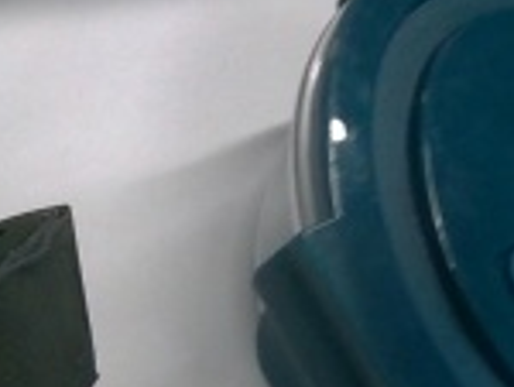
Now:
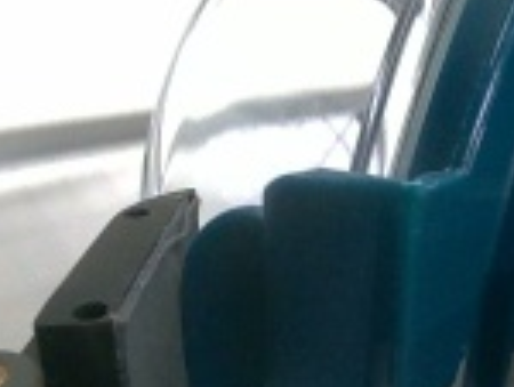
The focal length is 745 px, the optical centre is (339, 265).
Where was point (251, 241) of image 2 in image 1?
moved
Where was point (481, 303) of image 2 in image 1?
moved
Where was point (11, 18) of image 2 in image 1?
out of view
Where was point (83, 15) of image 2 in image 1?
out of view
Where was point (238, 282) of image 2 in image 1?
moved
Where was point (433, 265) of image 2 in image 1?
moved
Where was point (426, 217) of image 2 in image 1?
moved
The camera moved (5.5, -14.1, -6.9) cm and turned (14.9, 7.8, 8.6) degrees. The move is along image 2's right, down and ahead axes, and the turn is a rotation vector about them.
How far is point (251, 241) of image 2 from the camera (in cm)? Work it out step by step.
Same point in image 1: it moved, so can't triangulate
Estimated depth ≈ 9.6 cm
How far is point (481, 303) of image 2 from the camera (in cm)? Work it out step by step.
Same point in image 1: it moved, so can't triangulate
Estimated depth ≈ 9.8 cm
